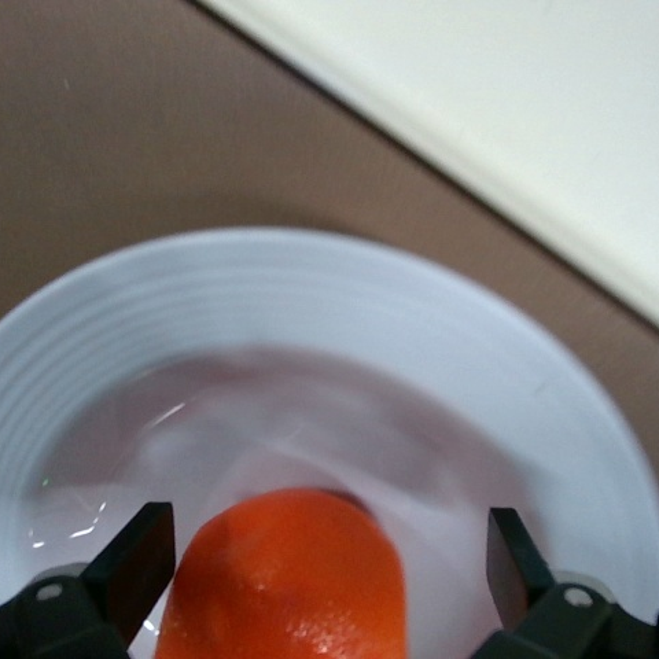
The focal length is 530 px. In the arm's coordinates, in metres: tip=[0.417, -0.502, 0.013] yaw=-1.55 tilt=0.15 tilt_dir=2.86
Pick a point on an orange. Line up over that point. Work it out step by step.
Orange: pixel (286, 575)
Spot straight below the gripper: (331, 536)
Offset right in the picture ≈ -0.008 m
Offset up in the picture ≈ 0.010 m (as if seen from straight overhead; perspective puts the point's pixel below the landing spot)
Picture right, in the arm's axes = (cos(yaw), sin(yaw)) = (cos(-1.55), sin(-1.55)) = (0.021, -1.000)
Picture up, in the arm's axes = (-sin(yaw), cos(yaw)) = (1.000, 0.021)
Move = offset right · picture right + offset up · picture up = -0.008 · (0.021, -1.000) + 0.010 · (1.000, 0.021) = (0.010, 0.008) m
Target = tip + move = (0.417, -0.502) + (0.010, 0.008) = (0.427, -0.494) m
Length of the move = √(0.010² + 0.008²) = 0.013 m
Lined up before the move (within 0.02 m)? 0.013 < 0.02, so yes
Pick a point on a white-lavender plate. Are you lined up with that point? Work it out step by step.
White-lavender plate: pixel (334, 294)
Spot straight below the gripper: (331, 536)
Offset right in the picture ≈ 0.004 m
Offset up in the picture ≈ 0.077 m
Picture right, in the arm's axes = (cos(yaw), sin(yaw)) = (cos(-1.55), sin(-1.55)) = (0.021, -1.000)
Picture up, in the arm's axes = (-sin(yaw), cos(yaw)) = (1.000, 0.021)
Move = offset right · picture right + offset up · picture up = 0.004 · (0.021, -1.000) + 0.077 · (1.000, 0.021) = (0.077, -0.002) m
Target = tip + move = (0.417, -0.502) + (0.077, -0.002) = (0.494, -0.504) m
Length of the move = √(0.077² + (-0.002)²) = 0.077 m
Lined up (within 0.02 m)? 0.077 ≥ 0.02, so no
